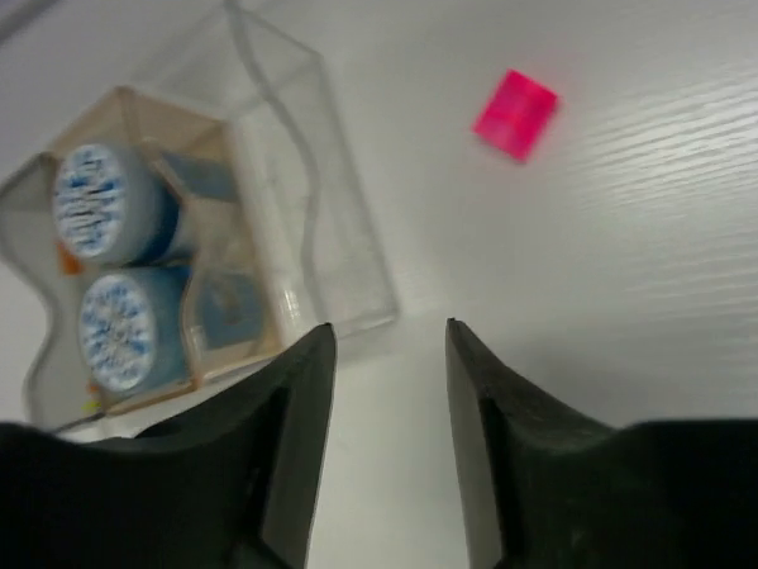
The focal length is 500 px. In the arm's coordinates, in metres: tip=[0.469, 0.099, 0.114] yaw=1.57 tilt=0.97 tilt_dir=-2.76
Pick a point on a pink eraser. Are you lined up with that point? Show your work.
Pink eraser: pixel (515, 114)
Where the gripper would land if lowered vertically: (493, 309)
Gap right in the image ~ 0.016 m
Gap up in the image ~ 0.084 m
Image right, in the arm's axes = (cos(yaw), sin(yaw)) = (cos(1.57), sin(1.57)) = (0.001, 1.000)
Image up, in the arm's axes = (-sin(yaw), cos(yaw)) = (-1.000, 0.001)
Move = gap right * image right + gap up * image up = 0.016 * (0.001, 1.000) + 0.084 * (-1.000, 0.001) = (-0.084, 0.016) m
New position = tip + move = (0.469, 0.099) + (-0.084, 0.016) = (0.385, 0.115) m
Length of the move = sqrt((-0.084)**2 + 0.016**2) = 0.086 m
Lined up (within 0.02 m)? 0.086 >= 0.02, so no
